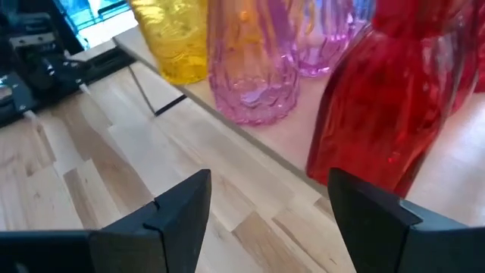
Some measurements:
For the amber-yellow vase at pixel (172,19), the stationary target, which direction must the red vase at pixel (391,89) be moved horizontally in the image? left
In camera-relative terms, what left/right, up/down and forward/back movement carries the pink vase at pixel (253,73) to the position of the red vase at pixel (391,89)? 4.8 centimetres to the right; 2.4 centimetres down; 6.9 centimetres back
Would getting the red vase at pixel (391,89) to the amber-yellow vase at pixel (172,19) involve moving it closer to the camera or farther from the camera? farther
To get the amber-yellow vase at pixel (172,19) to the pink vase at pixel (253,73), which way does it have to go in the frame: down or up? down
